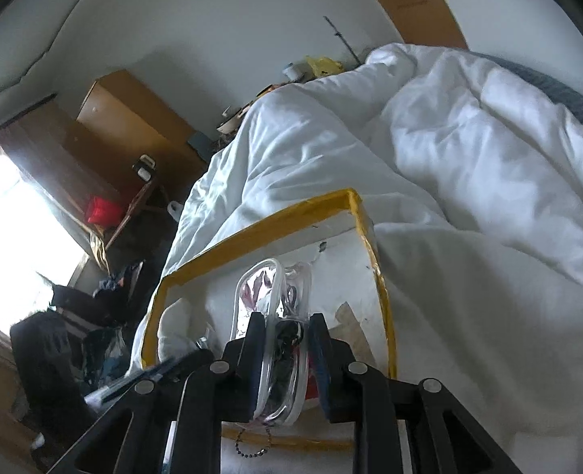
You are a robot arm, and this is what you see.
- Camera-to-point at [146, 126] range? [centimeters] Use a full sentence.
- The point at [146, 126] lies at roughly 173.7 centimetres from the camera.
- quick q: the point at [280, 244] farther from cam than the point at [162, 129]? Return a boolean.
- False
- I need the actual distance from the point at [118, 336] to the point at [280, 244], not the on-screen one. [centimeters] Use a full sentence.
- The distance of the point at [118, 336] from the point at [280, 244] is about 145.7 centimetres.
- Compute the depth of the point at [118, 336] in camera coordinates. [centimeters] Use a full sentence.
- The point at [118, 336] has a depth from the camera of 112.3 centimetres.
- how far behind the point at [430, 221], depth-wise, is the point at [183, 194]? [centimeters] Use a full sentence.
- The additional distance from the camera to the point at [183, 194], beyond the point at [430, 221], is 191.7 centimetres.
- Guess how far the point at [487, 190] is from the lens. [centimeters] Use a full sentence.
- The depth at the point at [487, 190] is 21.7 centimetres.
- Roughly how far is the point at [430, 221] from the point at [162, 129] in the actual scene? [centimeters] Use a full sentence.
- The Euclidean distance from the point at [430, 221] to the point at [162, 129] measures 230.4 centimetres.
